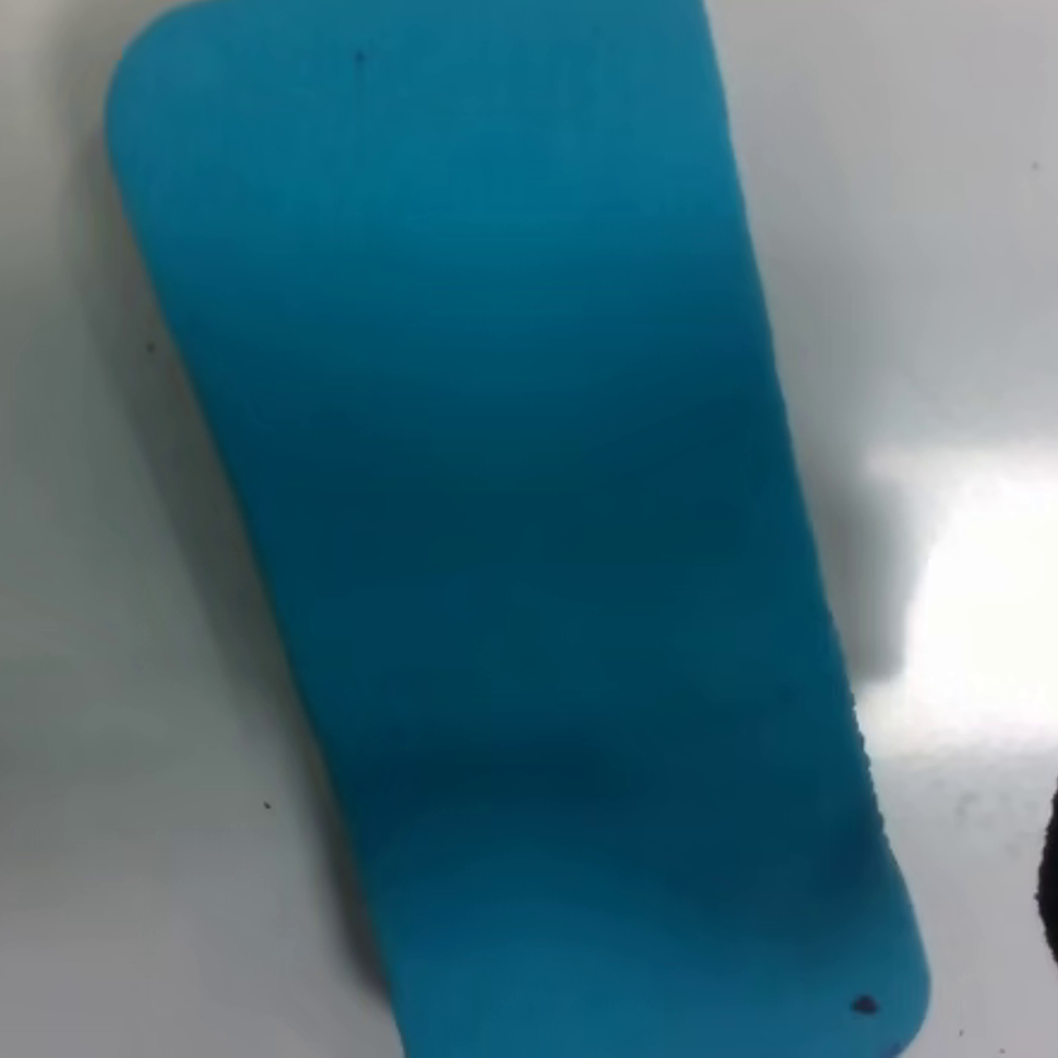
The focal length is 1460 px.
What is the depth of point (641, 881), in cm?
15.1
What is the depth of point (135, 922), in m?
0.162
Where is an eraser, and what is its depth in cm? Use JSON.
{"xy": [502, 509], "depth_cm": 14.3}
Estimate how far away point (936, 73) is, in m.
0.151
